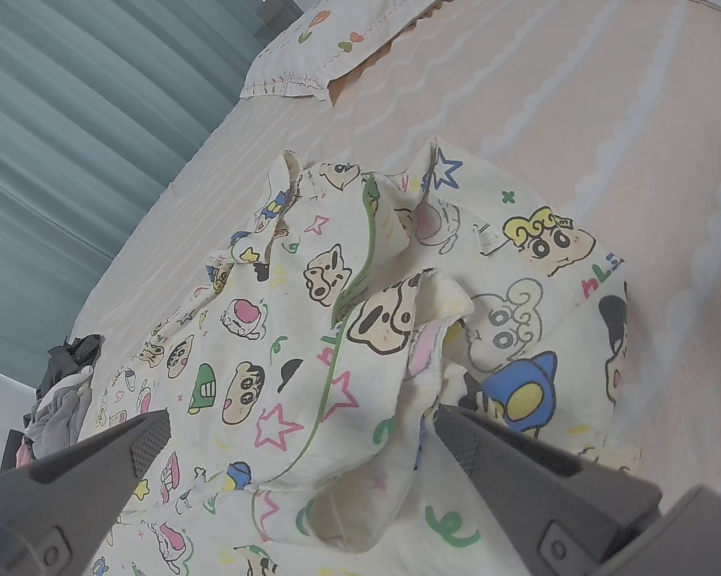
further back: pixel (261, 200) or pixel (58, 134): pixel (58, 134)
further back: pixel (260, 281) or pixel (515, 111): pixel (260, 281)
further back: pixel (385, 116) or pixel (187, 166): pixel (187, 166)
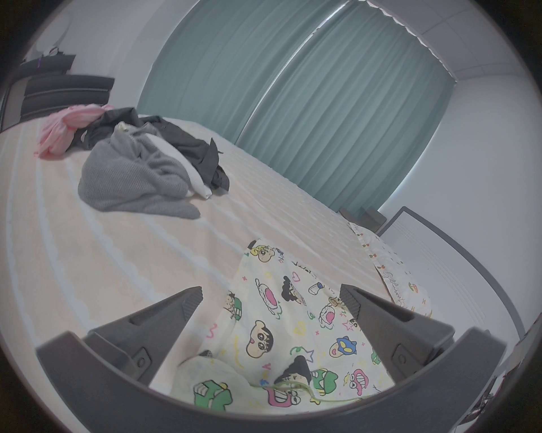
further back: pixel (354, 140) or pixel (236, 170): pixel (354, 140)
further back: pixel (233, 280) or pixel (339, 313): pixel (339, 313)
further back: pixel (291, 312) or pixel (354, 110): pixel (354, 110)
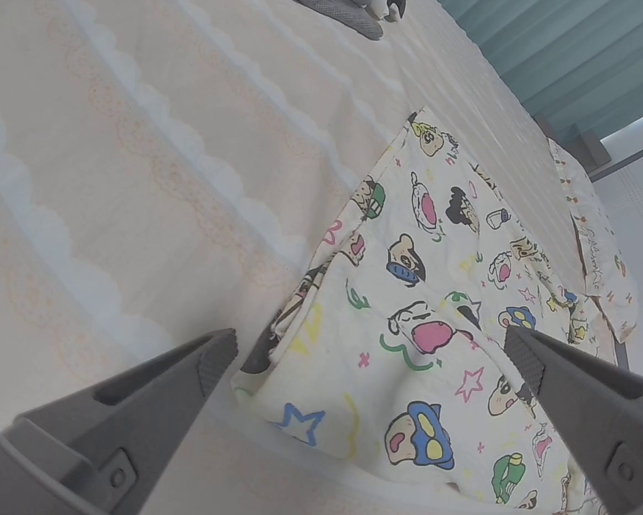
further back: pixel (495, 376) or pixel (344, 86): pixel (344, 86)
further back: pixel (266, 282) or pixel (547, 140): pixel (547, 140)
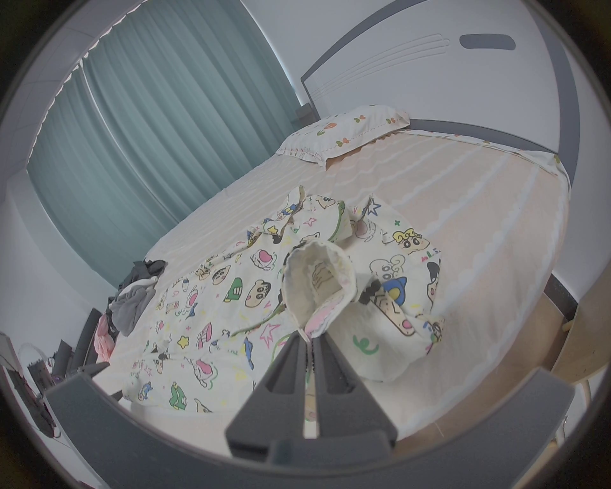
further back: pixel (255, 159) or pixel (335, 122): pixel (255, 159)
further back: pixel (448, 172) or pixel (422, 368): pixel (448, 172)
